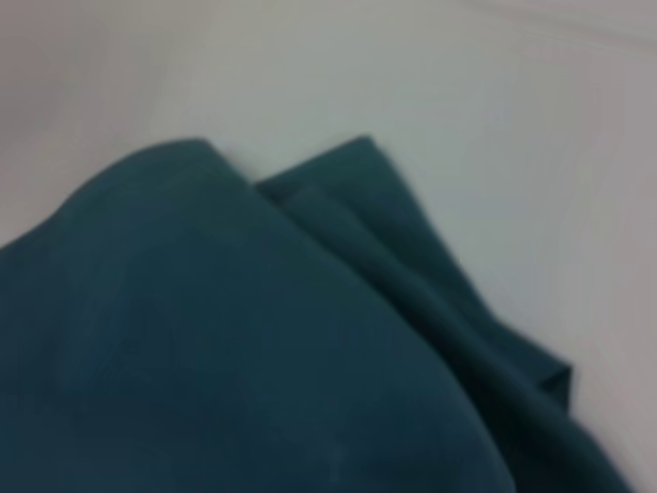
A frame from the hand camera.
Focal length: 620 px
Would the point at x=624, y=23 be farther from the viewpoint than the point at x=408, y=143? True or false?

true

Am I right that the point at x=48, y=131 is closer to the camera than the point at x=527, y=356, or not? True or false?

false

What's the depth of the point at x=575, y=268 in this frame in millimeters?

about 315 mm

